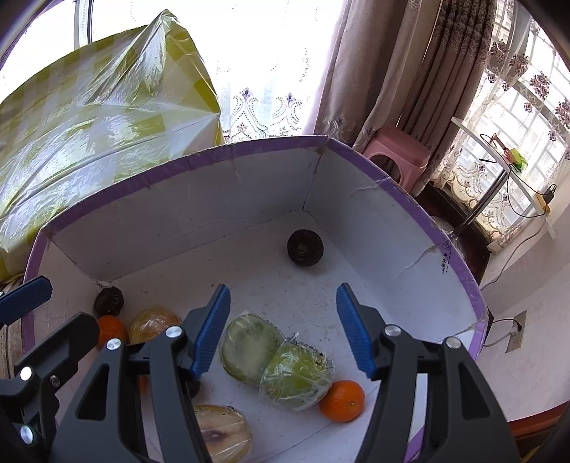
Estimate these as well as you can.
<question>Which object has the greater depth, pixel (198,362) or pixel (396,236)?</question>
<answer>pixel (396,236)</answer>
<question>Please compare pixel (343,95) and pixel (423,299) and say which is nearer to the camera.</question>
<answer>pixel (423,299)</answer>
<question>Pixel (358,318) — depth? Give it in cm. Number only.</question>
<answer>8.4</answer>
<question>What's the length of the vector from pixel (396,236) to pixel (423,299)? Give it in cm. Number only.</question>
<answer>6.9</answer>
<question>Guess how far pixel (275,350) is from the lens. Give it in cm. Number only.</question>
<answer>15.9</answer>
